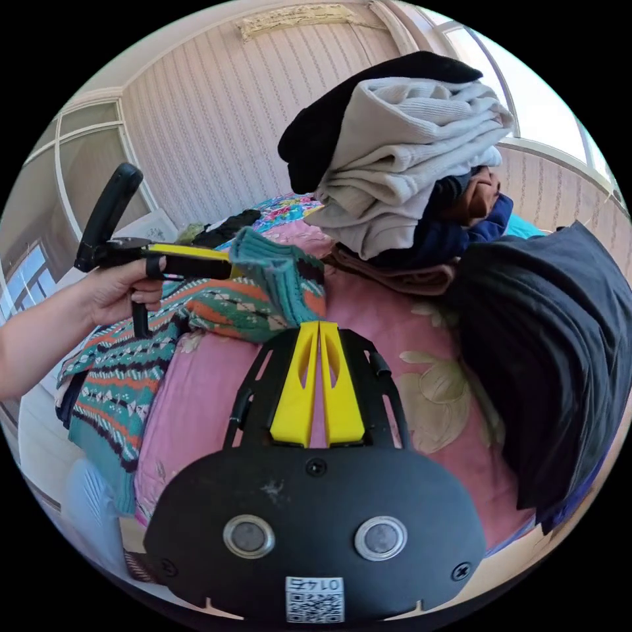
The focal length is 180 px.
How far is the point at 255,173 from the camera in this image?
4.479 feet

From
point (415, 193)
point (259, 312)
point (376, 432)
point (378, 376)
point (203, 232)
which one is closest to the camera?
point (376, 432)

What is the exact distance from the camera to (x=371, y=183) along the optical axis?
0.16 metres

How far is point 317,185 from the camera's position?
0.22 meters

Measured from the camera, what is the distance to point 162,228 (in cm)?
139.9

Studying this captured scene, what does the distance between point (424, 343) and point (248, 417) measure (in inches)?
8.43

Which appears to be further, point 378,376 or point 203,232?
point 203,232

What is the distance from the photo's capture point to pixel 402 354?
0.678 ft

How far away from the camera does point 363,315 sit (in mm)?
262

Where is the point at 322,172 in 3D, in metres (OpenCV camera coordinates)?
(0.007, -0.196, 0.194)

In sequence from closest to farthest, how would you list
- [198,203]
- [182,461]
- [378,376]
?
[378,376], [182,461], [198,203]

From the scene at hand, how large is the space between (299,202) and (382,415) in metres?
1.21

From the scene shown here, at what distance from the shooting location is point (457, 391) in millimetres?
157

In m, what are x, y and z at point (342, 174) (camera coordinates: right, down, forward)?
(0.031, -0.188, 0.189)

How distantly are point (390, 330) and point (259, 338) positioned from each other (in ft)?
0.63

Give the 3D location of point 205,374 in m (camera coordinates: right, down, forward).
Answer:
(-0.182, 0.082, 0.260)

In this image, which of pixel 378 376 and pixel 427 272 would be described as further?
pixel 427 272

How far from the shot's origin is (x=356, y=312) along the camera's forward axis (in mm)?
270

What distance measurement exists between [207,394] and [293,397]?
23.7 centimetres

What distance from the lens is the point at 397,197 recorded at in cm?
13.7

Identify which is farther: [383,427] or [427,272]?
[427,272]

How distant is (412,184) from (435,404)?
0.708ft

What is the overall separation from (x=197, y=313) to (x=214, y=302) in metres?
0.04
